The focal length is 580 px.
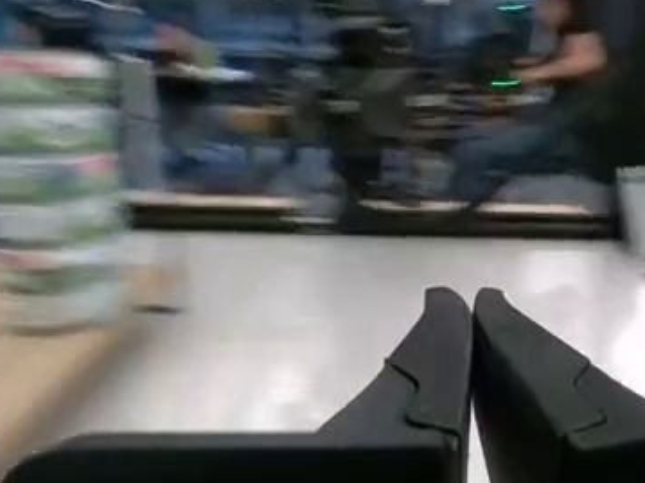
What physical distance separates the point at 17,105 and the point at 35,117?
12 mm

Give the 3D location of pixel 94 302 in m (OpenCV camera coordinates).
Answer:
(-0.175, 0.047, 0.486)

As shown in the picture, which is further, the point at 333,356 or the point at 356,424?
the point at 333,356

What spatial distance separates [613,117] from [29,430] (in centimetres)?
78.9

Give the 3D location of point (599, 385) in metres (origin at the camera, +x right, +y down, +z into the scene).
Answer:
(0.032, 0.017, 0.065)

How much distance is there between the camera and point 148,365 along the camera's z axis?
1.582 ft

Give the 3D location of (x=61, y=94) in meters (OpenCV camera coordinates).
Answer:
(-0.177, -0.102, 0.428)

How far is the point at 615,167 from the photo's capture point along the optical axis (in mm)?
810

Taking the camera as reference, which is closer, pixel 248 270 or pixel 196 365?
pixel 196 365

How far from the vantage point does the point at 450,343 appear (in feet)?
0.260

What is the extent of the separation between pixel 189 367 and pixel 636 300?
46.2cm

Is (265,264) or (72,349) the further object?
(265,264)

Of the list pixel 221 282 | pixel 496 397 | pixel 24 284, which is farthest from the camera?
pixel 221 282

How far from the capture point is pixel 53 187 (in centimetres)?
43.3

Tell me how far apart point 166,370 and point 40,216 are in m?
0.144

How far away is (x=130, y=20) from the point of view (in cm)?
356.2

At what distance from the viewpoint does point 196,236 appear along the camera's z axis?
2.547 feet

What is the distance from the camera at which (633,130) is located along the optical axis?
2.588 feet

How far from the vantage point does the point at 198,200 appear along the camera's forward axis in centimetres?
84.6

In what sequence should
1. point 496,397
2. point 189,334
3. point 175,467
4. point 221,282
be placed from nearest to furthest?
1. point 175,467
2. point 496,397
3. point 189,334
4. point 221,282

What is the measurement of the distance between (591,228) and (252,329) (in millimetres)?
534

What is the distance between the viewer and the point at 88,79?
44.8 cm

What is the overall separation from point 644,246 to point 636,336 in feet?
0.855
